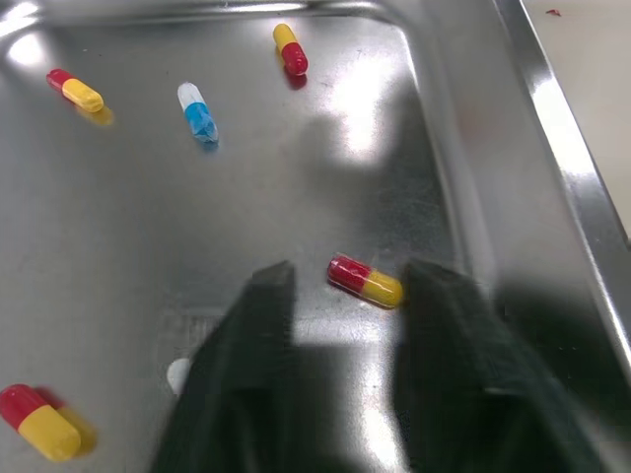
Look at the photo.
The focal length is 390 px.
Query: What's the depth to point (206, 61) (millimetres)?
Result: 136 mm.
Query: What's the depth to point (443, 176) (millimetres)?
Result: 113 mm.
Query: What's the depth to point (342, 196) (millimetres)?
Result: 112 mm.
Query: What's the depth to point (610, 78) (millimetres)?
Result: 131 mm.
